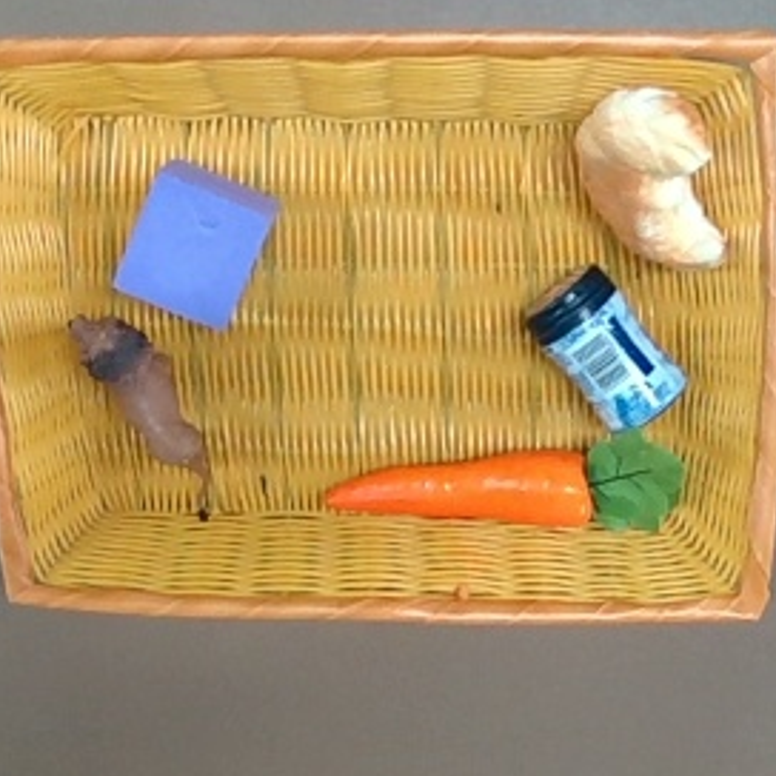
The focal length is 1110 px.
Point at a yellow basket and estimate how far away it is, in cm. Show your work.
Location: (415, 155)
Endpoints: (365, 35), (369, 617)
Apparent span = sqrt((369 - 365)^2 + (617 - 35)^2) = 582 px
Physical span: about 28.2 cm
Depth = focal length * physical span / apparent span = 1110 * 28.2 / 582 = 53.8 cm
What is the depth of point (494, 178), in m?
0.573
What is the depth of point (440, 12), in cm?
56.2
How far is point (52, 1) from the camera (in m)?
0.573
